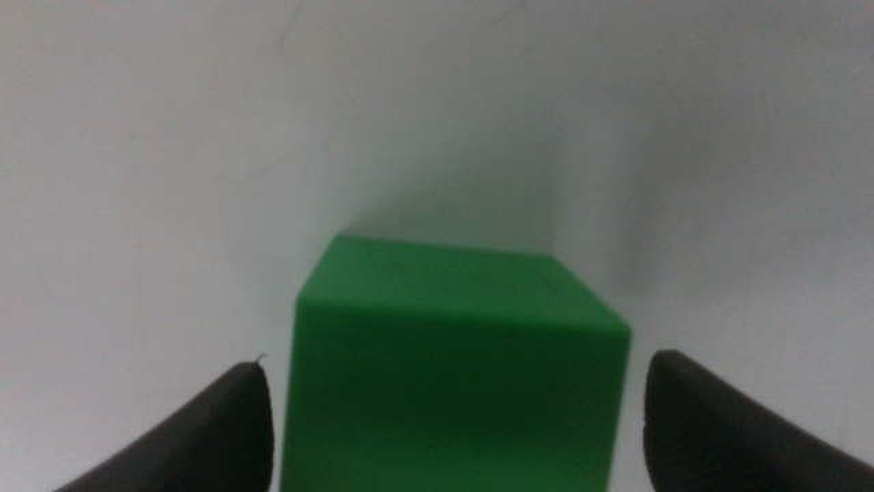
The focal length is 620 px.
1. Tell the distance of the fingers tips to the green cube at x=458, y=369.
Estimated at 0.021 meters.
